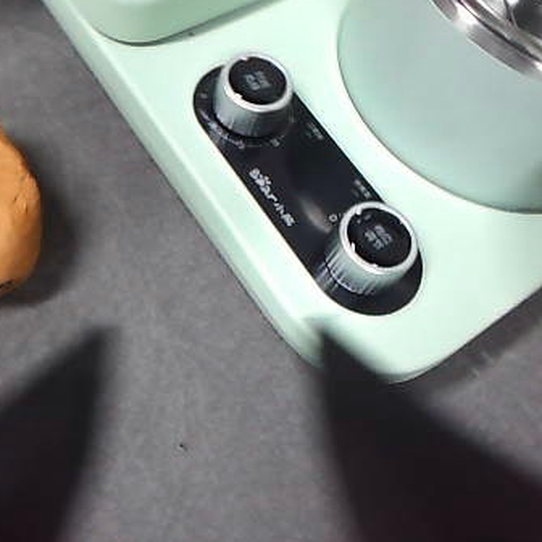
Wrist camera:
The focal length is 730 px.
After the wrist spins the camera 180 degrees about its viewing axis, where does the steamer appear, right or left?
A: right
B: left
B
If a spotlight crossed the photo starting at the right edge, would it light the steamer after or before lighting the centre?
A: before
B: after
A
